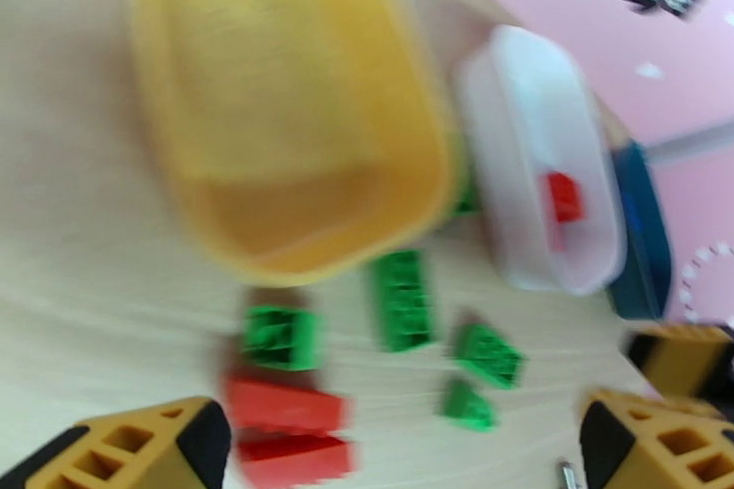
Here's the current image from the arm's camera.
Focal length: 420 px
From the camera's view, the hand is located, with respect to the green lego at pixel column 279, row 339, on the right.
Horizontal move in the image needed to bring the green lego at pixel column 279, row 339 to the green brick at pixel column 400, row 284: right.
